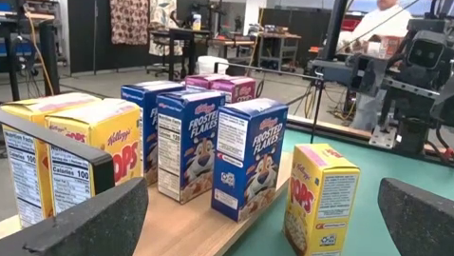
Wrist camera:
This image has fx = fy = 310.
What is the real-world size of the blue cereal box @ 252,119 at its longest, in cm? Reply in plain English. The object referred to as the blue cereal box @ 252,119 is roughly 12.7 centimetres long.
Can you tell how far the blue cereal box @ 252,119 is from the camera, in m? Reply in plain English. The estimated depth of the blue cereal box @ 252,119 from the camera is 0.293 metres.
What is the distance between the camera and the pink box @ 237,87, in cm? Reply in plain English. From the lens, the pink box @ 237,87 is about 44.3 centimetres away.
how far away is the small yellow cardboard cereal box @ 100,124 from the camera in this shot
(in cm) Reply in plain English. From the lens, the small yellow cardboard cereal box @ 100,124 is about 23.2 centimetres away.
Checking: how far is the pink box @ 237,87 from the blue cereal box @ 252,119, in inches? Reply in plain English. As the crow flies, the pink box @ 237,87 to the blue cereal box @ 252,119 is 6.3 inches.
